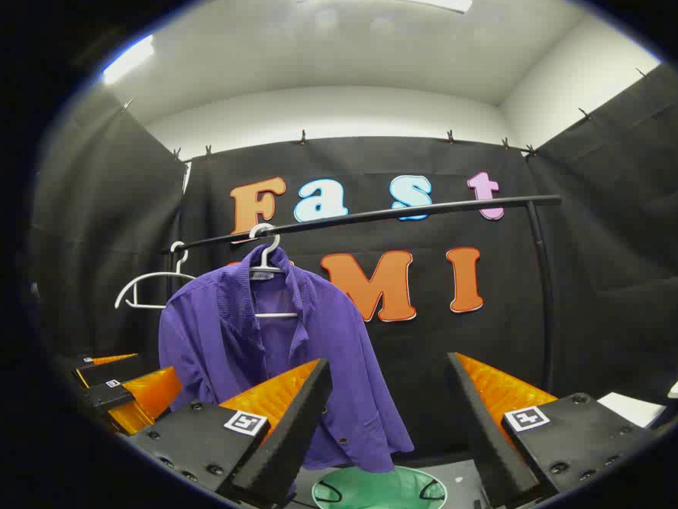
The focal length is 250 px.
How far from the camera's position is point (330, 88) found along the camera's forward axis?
1749 mm

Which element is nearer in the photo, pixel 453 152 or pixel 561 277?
pixel 561 277

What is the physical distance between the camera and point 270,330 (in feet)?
1.527

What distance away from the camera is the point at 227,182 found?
1155 mm

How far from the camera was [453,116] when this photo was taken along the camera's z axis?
168.5 cm

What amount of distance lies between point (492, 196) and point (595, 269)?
68.7 cm

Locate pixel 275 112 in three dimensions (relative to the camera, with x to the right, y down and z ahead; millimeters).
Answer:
(-571, -1259, 1618)

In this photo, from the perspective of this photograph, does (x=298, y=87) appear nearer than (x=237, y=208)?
No

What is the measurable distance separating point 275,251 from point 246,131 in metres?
1.600

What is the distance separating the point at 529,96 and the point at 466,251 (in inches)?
81.50

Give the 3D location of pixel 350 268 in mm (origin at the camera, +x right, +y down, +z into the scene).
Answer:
(44, 64, 983)

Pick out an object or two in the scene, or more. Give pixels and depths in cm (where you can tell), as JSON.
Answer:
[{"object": "hamper", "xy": [382, 493]}, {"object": "shirt", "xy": [275, 363], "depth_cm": 44.9}]

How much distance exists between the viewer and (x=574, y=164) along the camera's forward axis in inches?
30.22

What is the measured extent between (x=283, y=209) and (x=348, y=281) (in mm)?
477

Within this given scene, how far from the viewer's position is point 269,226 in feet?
1.597

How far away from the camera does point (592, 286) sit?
65.9 cm

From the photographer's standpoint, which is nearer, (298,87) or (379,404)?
(379,404)

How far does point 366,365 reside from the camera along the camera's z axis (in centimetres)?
49.9
